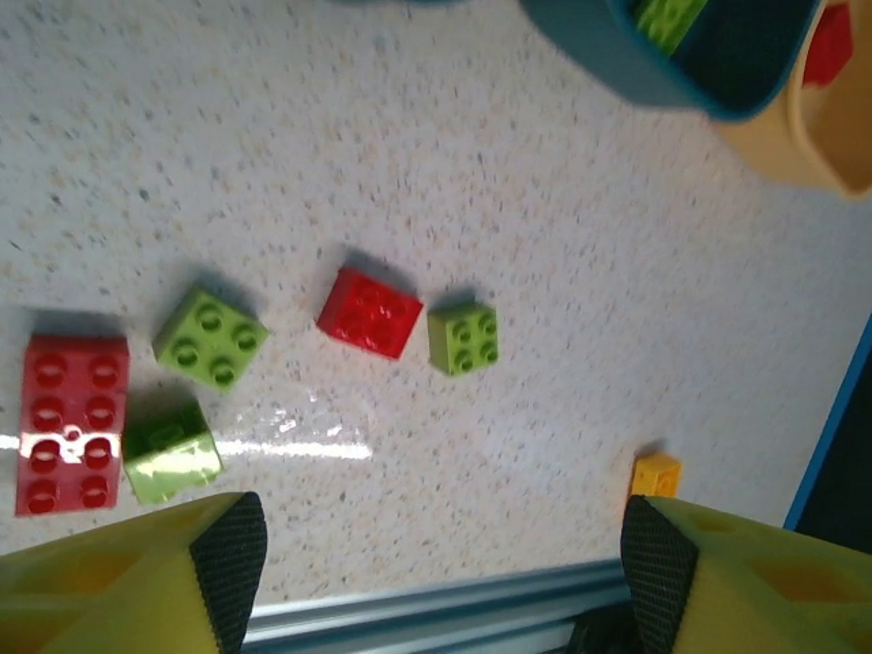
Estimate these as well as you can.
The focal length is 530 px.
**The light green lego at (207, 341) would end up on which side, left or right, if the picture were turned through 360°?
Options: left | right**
left

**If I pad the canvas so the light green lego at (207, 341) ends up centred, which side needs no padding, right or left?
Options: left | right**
right

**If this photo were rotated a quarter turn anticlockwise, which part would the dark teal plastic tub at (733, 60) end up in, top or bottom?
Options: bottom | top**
top

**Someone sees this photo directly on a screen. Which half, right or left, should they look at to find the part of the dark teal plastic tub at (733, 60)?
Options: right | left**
right

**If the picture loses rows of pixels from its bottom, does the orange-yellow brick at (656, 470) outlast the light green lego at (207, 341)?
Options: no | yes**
no

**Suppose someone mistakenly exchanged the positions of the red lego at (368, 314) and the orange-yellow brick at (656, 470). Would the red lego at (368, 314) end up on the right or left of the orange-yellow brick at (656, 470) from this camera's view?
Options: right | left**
right

